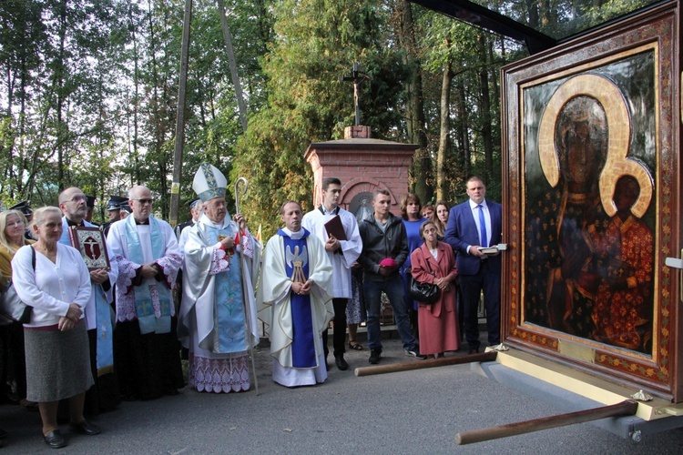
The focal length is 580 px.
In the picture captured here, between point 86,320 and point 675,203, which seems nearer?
point 675,203

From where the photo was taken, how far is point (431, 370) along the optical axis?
6.16 metres

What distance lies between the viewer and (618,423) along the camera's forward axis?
2.74 m

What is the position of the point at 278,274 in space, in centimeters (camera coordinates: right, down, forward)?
(-64, 48, 586)

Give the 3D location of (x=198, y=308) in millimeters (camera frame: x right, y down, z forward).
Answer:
(-1399, 786, 5621)

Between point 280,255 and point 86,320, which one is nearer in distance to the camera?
point 86,320

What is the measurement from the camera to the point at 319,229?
22.0 feet

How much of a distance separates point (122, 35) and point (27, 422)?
26.2 m

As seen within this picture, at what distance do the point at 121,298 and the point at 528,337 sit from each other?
3.59m

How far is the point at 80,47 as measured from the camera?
82.5 ft

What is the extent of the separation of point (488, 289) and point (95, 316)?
13.0 feet

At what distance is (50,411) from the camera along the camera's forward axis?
4.27 metres

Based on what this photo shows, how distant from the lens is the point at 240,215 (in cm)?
575

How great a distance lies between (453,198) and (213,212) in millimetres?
16114

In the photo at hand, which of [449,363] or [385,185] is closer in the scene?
[449,363]

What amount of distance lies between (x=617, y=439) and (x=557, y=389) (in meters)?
1.24

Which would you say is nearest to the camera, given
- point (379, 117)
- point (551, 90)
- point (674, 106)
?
point (674, 106)

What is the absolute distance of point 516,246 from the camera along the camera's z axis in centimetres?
382

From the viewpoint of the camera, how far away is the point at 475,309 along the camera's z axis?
6504mm

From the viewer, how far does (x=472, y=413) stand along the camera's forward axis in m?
4.72

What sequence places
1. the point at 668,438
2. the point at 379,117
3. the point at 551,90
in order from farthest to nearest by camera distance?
the point at 379,117 → the point at 668,438 → the point at 551,90

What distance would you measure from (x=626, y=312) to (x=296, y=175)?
1363 centimetres

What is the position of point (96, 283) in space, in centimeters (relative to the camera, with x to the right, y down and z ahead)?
(-202, 46, 476)
